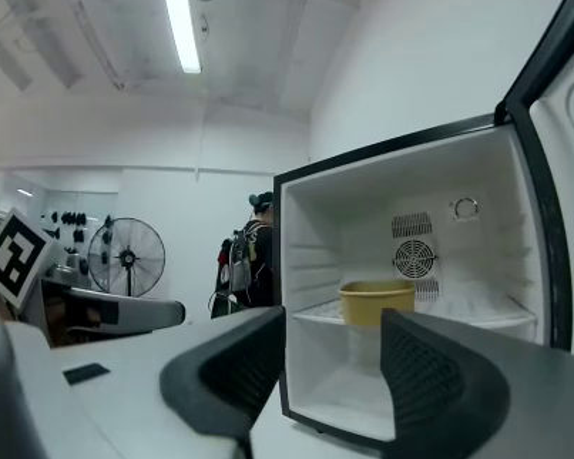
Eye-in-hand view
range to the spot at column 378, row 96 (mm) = 1041
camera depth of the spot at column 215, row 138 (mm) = 2677
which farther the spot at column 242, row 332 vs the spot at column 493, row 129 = spot at column 493, row 129
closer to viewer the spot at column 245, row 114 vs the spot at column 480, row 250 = spot at column 480, row 250
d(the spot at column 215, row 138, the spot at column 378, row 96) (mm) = 2234
